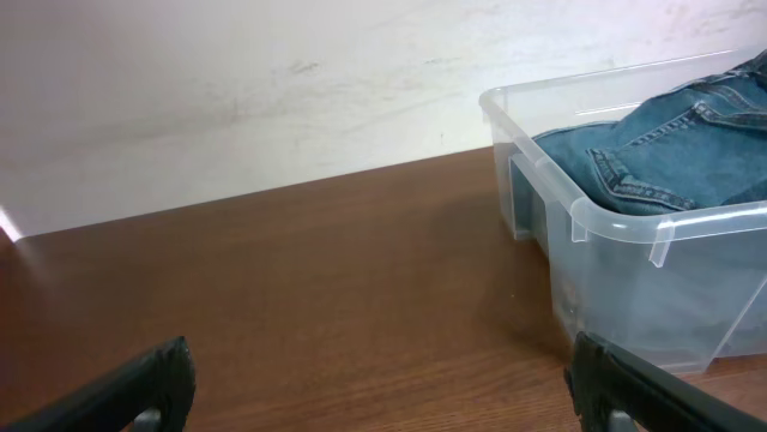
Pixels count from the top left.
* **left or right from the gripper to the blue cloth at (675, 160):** Right
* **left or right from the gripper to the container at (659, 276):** Right
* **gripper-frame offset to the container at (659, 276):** Right: 149 mm, down: 48 mm, forward: 102 mm
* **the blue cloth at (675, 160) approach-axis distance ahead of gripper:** 209 mm
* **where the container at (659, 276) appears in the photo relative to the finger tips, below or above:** Above
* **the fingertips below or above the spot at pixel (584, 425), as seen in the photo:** Above
